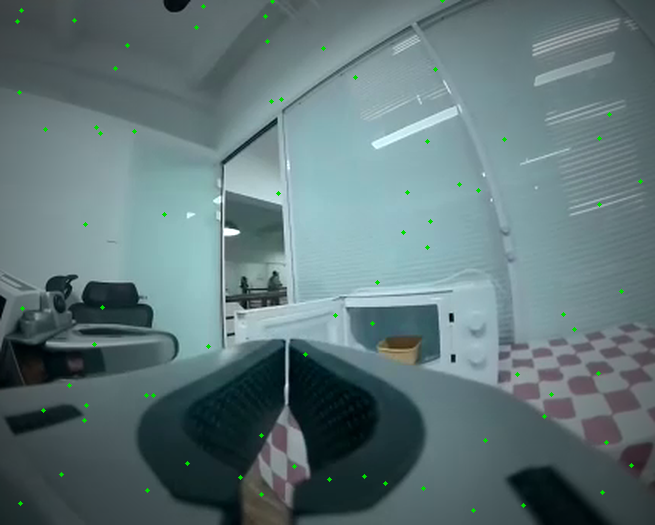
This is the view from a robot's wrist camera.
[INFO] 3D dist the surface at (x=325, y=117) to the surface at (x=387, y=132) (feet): 1.5
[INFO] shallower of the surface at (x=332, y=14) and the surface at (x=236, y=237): surface at (x=332, y=14)
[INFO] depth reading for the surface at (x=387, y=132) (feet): 3.5
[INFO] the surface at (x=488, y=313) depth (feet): 1.6
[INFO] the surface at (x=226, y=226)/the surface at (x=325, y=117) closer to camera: surface at (x=325, y=117)
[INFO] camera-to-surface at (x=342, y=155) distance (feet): 4.0
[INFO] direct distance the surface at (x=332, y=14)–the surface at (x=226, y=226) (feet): 7.0
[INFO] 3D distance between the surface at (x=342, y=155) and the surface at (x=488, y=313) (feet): 3.5
